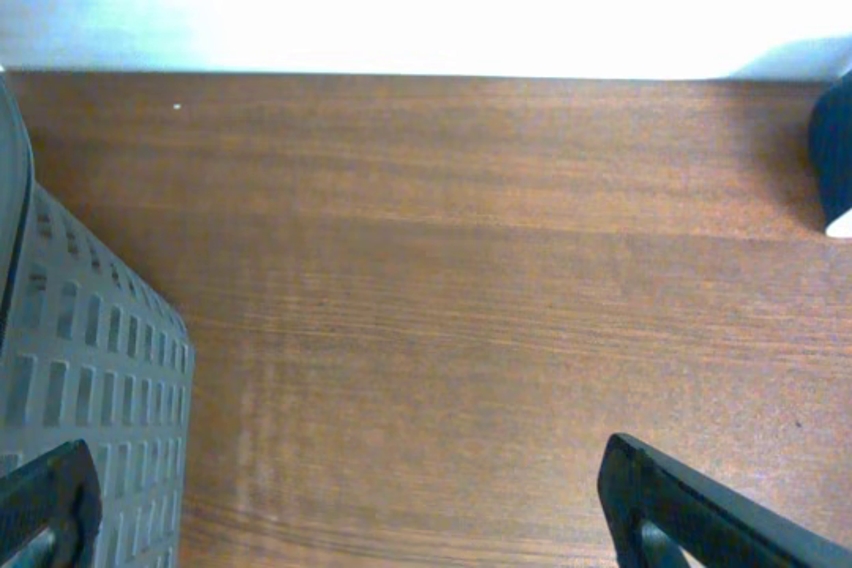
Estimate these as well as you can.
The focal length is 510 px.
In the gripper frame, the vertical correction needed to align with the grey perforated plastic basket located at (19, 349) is 3.5 centimeters down.
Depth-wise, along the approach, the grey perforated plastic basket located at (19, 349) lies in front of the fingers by 9.2 centimeters.
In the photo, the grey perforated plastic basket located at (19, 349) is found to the left of the gripper.
